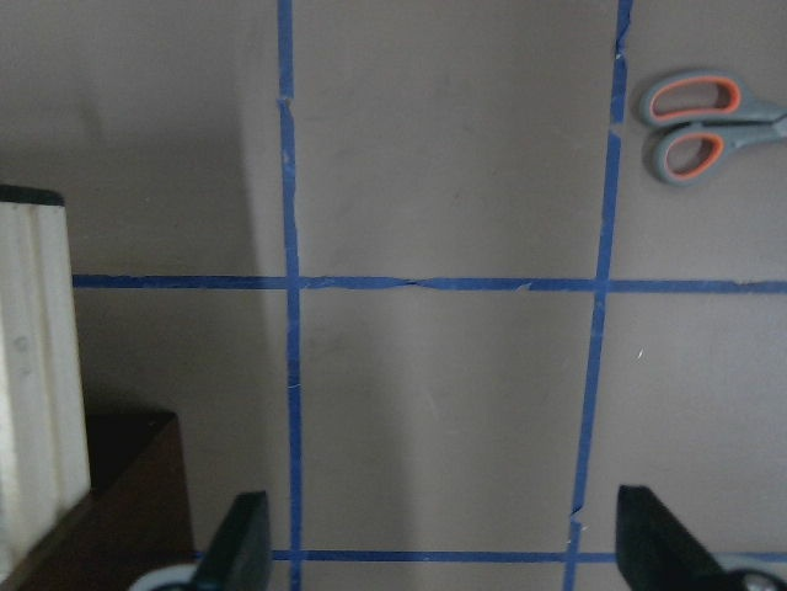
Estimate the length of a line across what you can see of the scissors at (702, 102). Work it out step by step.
Real size ≈ 6.7 cm
Edge pixels: (687, 71), (728, 155)
Size in pixels = √((728 - 687)² + (155 - 71)²) = 93 px
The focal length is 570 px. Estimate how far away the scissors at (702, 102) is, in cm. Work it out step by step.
Distance from the camera = focal length · real size / size in pixels = 570 · 6.7 / 93 = 41.1 cm
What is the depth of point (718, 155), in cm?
41.0
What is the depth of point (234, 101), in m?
0.411
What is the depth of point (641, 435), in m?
0.469
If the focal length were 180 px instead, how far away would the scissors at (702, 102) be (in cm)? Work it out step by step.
Distance from the camera = focal length · real size / size in pixels = 180 · 6.7 / 93 = 13.0 cm
